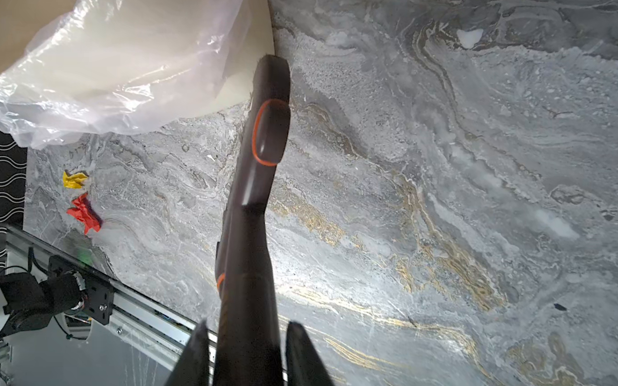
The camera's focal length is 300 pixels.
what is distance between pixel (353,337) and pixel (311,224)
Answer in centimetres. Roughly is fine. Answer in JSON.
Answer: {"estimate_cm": 13}
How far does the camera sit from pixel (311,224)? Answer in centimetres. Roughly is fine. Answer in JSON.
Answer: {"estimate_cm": 39}
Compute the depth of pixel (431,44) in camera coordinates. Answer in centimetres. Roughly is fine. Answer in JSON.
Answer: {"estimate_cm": 33}
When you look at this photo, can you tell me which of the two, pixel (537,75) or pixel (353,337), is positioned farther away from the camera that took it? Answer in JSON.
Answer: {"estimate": "pixel (353,337)"}
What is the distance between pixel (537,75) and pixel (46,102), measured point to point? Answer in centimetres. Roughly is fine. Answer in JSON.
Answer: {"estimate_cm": 42}
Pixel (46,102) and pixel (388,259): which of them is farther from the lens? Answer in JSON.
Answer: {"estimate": "pixel (388,259)"}
